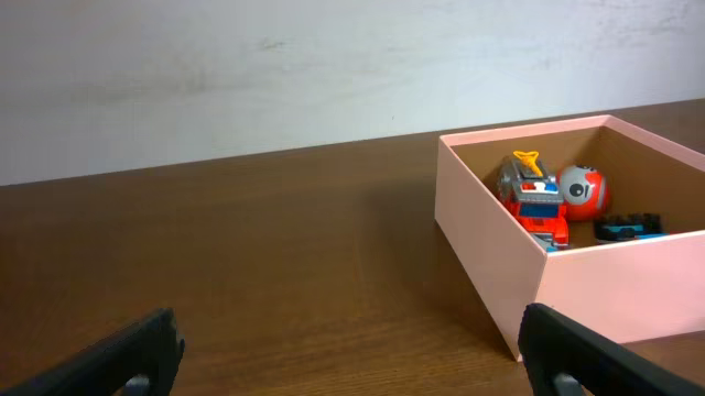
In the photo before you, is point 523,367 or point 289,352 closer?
point 523,367

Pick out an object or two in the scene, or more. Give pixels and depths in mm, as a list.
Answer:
- wall (220, 66): 539 mm

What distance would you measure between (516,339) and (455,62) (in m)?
0.460

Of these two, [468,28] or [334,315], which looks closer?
[334,315]

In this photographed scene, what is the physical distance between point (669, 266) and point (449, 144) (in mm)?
199

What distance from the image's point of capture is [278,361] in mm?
276

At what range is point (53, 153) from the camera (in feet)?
1.888

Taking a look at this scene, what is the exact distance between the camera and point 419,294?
1.056 feet

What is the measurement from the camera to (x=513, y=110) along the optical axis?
63.7 centimetres

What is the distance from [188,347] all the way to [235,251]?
121mm

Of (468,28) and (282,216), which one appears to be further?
(468,28)

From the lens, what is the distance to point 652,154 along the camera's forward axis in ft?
1.084

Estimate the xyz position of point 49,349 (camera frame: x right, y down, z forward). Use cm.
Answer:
(-26.0, 12.9, 30.3)

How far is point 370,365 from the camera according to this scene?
10.53 inches

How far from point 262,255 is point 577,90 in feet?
2.006

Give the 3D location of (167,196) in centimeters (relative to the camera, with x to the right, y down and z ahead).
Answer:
(-26.7, -0.3, 51.3)

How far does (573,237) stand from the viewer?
36.5 centimetres

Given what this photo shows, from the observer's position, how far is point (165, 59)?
0.526 meters
